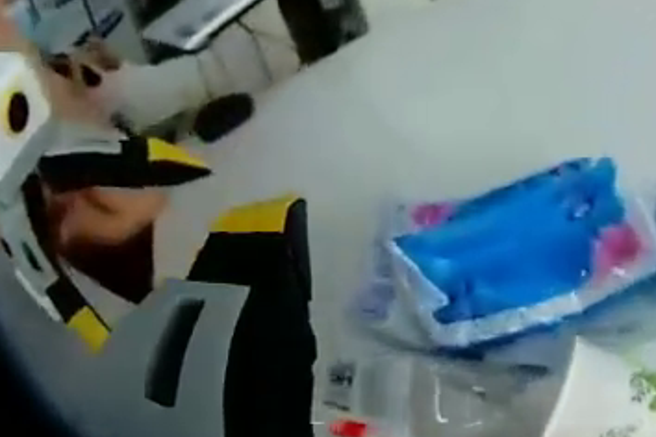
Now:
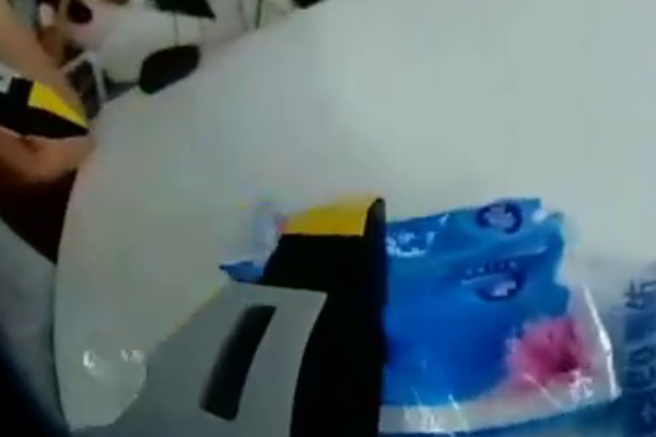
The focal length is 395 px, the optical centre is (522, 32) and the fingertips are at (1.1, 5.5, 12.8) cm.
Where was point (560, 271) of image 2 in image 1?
[617, 189]
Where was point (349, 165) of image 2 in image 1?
[415, 165]
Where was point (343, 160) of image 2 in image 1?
[409, 162]
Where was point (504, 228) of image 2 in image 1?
[572, 173]
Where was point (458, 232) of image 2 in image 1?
[540, 185]
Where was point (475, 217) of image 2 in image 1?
[548, 173]
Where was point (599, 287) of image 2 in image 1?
[645, 197]
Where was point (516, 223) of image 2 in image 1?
[577, 171]
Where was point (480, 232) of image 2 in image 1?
[557, 178]
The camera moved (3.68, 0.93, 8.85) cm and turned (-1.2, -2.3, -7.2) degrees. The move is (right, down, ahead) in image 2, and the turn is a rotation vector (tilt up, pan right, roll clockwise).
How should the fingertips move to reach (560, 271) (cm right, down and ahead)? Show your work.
Match in image 1: (617, 189)
Lens distortion: too large to triangulate
Depth by eye ≈ 11.6 cm
Right of the camera ≈ 1.3 cm
Down from the camera ≈ 8.1 cm
Offset = (right, down, depth) − fingertips = (1.3, 8.1, 11.6) − (1.1, 5.5, 12.8) = (0.2, 2.6, -1.2) cm
Between the fingers? no
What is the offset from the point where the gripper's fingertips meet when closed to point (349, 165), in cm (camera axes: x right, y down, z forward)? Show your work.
Match in image 1: (415, 165)
Lens distortion: too large to triangulate
Depth by eye ≈ 22.4 cm
Right of the camera ≈ -11.0 cm
Down from the camera ≈ 8.5 cm
Offset = (right, down, depth) − fingertips = (-11.0, 8.5, 22.4) − (1.1, 5.5, 12.8) = (-12.1, 3.0, 9.6) cm
Between the fingers? no
